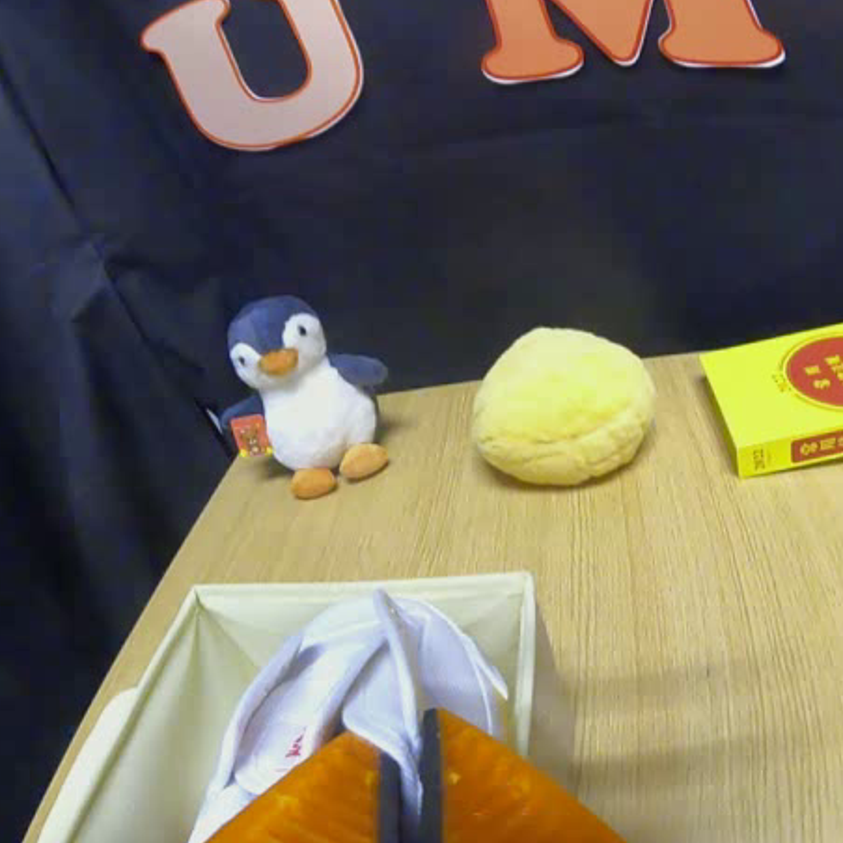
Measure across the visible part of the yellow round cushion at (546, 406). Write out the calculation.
Real size ≈ 15.3 cm
Opposite edges: (474, 406), (651, 406)
Apparent size = 651 - 474 = 177 px
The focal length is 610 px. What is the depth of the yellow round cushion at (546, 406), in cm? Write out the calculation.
Distance from the camera = focal length · real size / apparent size = 610 · 15.3 / 177 = 52.7 cm
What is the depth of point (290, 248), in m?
0.791
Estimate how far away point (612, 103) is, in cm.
54.0
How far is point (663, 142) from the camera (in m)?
0.557
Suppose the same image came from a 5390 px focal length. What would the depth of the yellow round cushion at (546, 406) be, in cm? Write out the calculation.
Distance from the camera = focal length · real size / apparent size = 5390 · 15.3 / 177 = 465.9 cm
